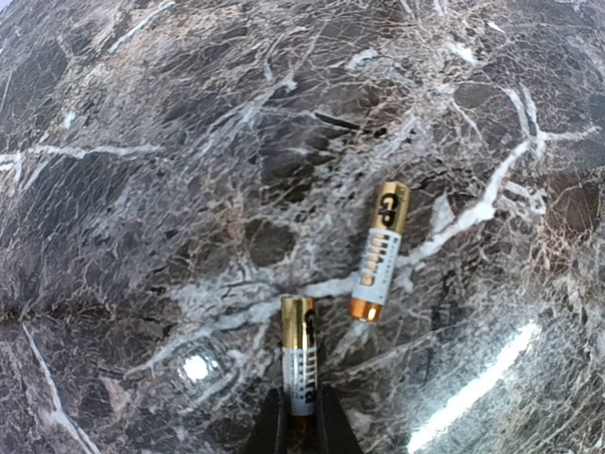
camera depth of the spot at pixel (x=18, y=323) = 0.110 m
measured depth of the spot at pixel (x=292, y=49) = 0.118 m
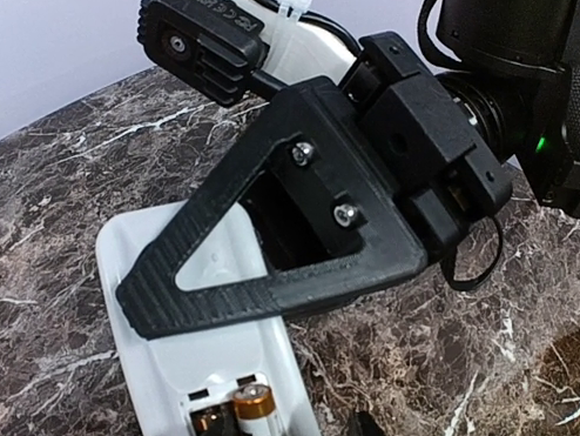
camera depth of the spot at pixel (x=179, y=430) = 0.092 m
measured depth of the spot at pixel (x=281, y=235) = 0.131 m
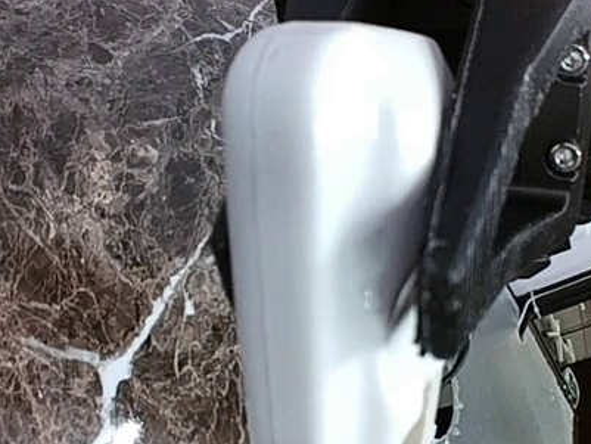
camera depth of the spot at pixel (x=479, y=254) = 0.054 m
measured depth of the spot at pixel (x=43, y=36) = 0.240 m
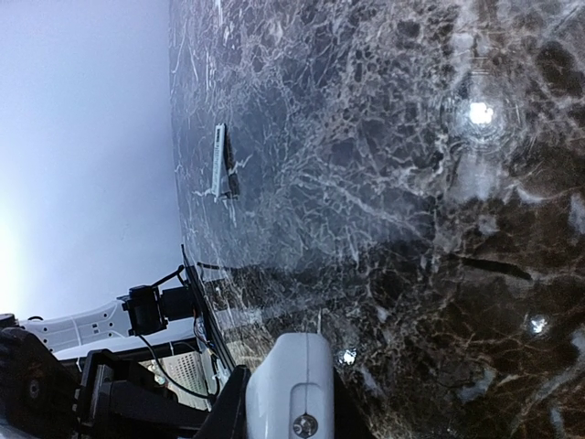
camera depth of the spot at pixel (x=430, y=331) = 0.073 m
measured depth of the spot at pixel (x=234, y=421) = 0.062 m
